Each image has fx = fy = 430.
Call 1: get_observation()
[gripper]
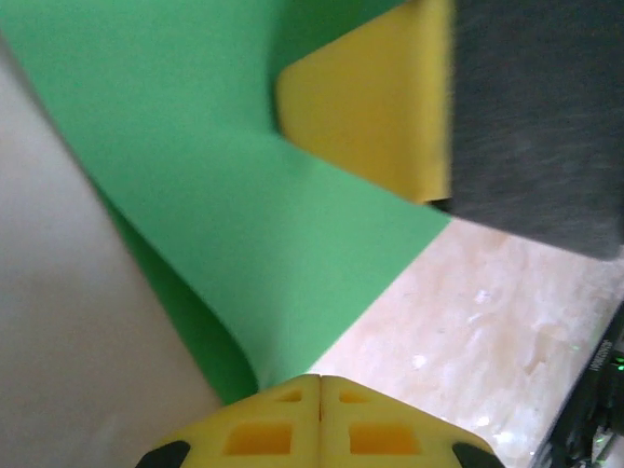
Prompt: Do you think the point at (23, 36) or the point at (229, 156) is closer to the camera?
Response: the point at (23, 36)

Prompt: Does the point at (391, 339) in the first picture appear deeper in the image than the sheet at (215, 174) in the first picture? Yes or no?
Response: yes

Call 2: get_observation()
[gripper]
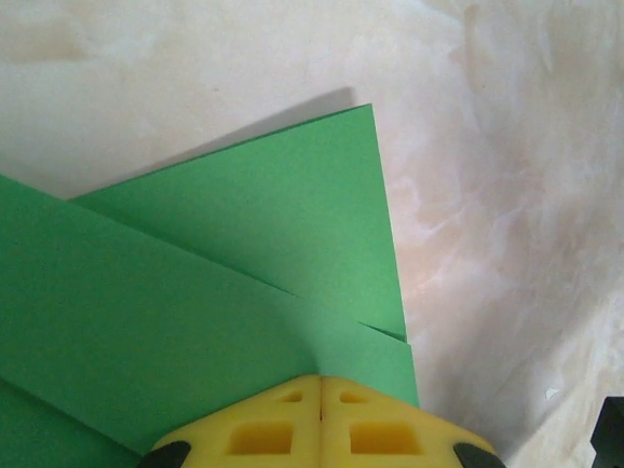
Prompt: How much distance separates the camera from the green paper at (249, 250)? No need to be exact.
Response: 0.08 m

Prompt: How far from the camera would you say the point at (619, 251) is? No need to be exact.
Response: 0.24 m

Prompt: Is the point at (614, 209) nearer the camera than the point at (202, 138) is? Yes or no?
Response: no

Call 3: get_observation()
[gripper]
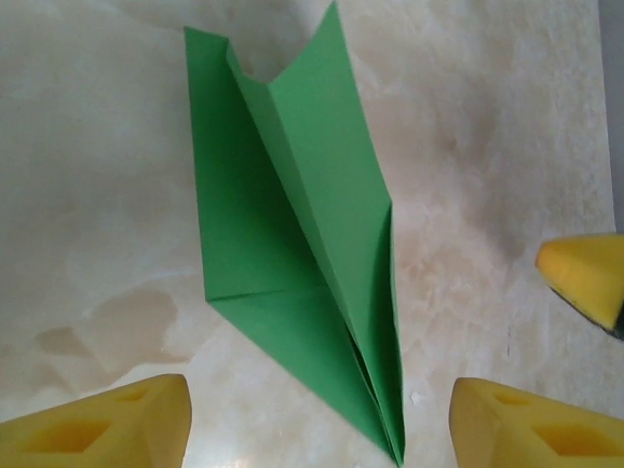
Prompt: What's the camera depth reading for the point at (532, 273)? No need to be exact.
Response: 0.34 m

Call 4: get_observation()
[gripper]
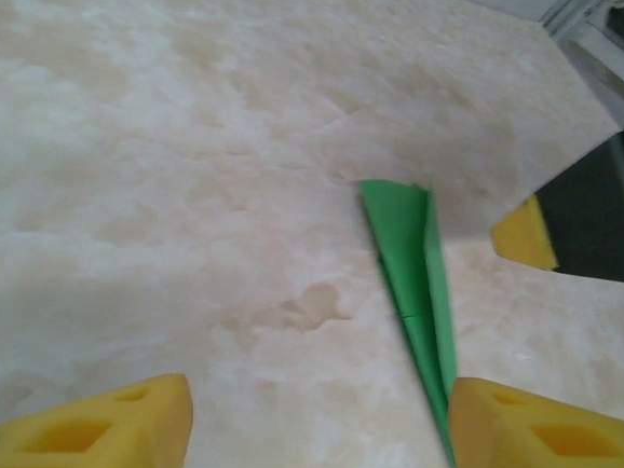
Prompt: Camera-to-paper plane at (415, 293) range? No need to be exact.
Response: 0.28 m

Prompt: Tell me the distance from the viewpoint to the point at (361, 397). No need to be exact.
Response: 0.23 m

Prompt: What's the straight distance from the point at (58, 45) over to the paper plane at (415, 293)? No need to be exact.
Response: 0.28 m

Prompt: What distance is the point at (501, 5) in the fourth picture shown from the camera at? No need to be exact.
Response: 0.70 m

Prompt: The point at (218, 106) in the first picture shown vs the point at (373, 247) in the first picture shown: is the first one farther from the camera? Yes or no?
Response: no

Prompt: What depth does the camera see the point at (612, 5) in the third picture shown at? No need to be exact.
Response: 0.58 m

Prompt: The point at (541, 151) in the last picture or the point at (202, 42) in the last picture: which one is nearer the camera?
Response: the point at (202, 42) in the last picture

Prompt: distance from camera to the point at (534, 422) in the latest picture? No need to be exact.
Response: 0.07 m

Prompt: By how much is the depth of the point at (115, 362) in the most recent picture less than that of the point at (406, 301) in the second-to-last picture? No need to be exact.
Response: 0.03 m

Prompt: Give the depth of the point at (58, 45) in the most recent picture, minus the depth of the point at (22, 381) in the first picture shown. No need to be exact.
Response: 0.21 m

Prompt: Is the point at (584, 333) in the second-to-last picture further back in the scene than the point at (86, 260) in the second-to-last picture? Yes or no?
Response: yes

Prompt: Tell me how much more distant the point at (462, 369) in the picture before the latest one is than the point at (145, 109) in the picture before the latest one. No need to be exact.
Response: 0.12 m

